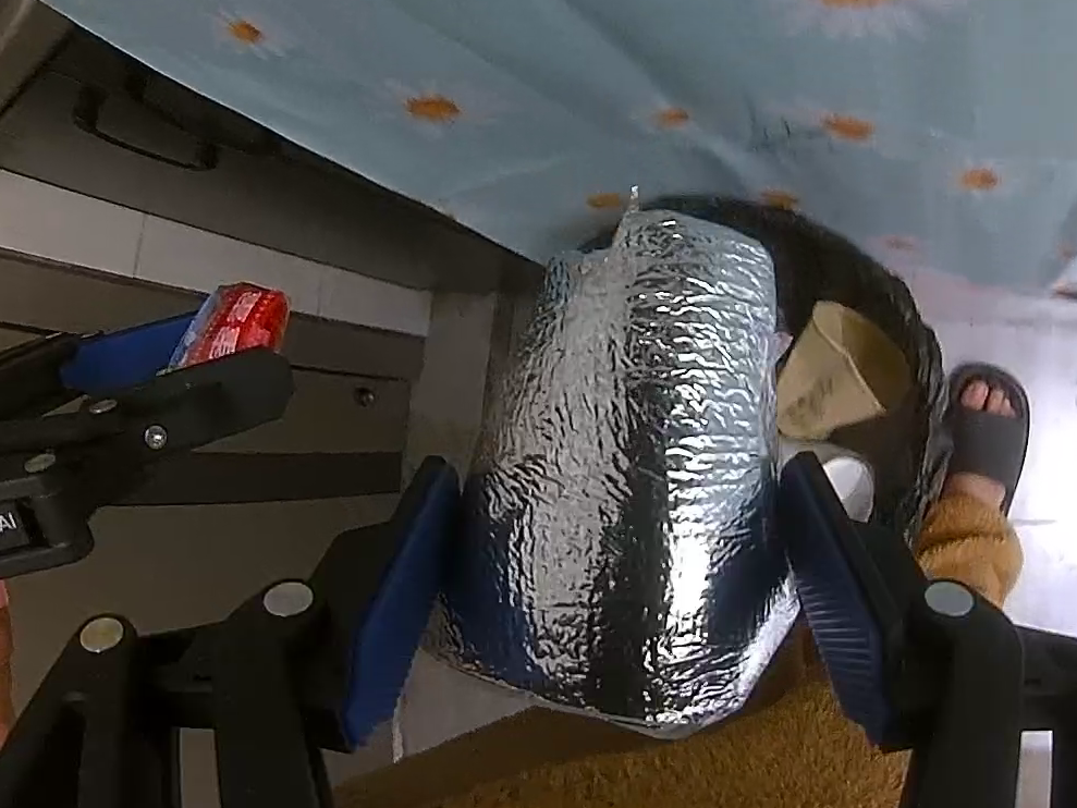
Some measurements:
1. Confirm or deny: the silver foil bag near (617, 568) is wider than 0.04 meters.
Yes.
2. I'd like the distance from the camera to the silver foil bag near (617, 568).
8.7 centimeters.
